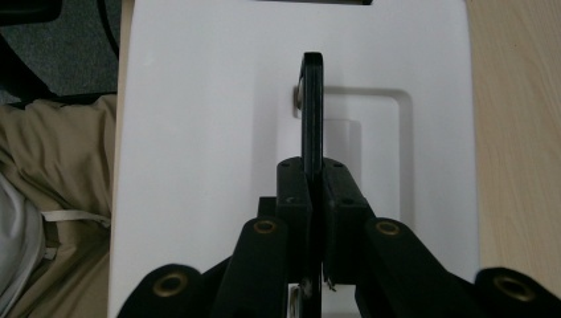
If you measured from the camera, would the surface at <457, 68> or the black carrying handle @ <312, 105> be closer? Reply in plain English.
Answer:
The nearer to the camera, of the surface at <457, 68> and the black carrying handle @ <312, 105>, is the black carrying handle @ <312, 105>.
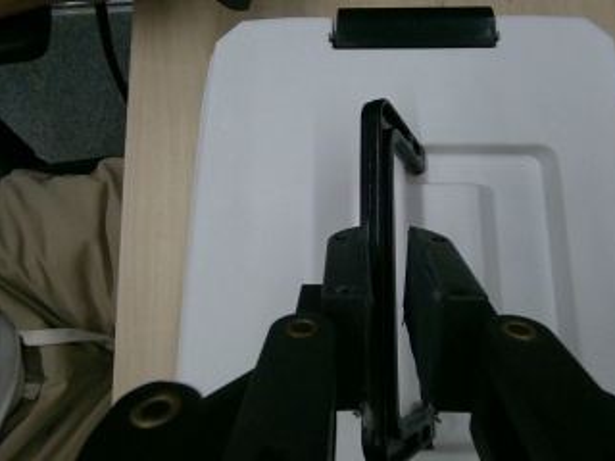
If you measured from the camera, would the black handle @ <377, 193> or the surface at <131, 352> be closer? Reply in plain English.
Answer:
The nearer to the camera, of the black handle @ <377, 193> and the surface at <131, 352>, is the black handle @ <377, 193>.
